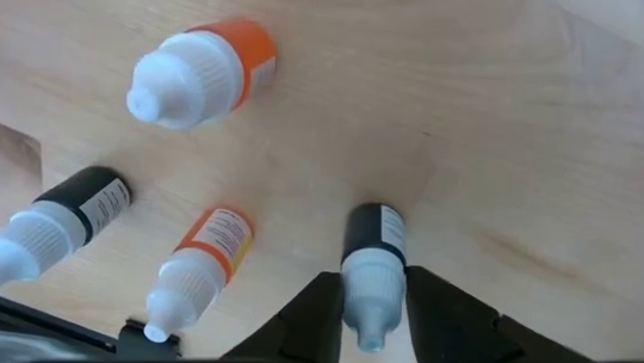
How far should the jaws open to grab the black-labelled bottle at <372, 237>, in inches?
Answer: Something like 0.6 inches.
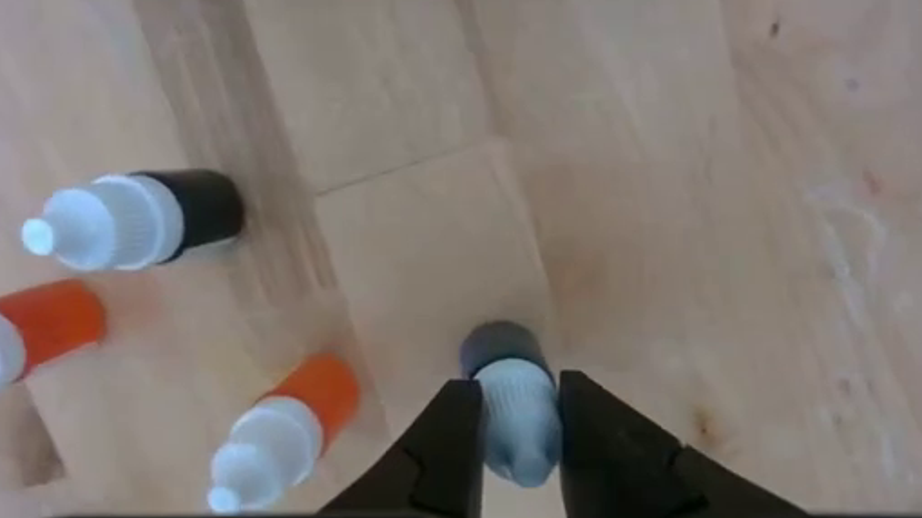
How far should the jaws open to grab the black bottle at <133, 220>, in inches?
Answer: Something like 0.7 inches.
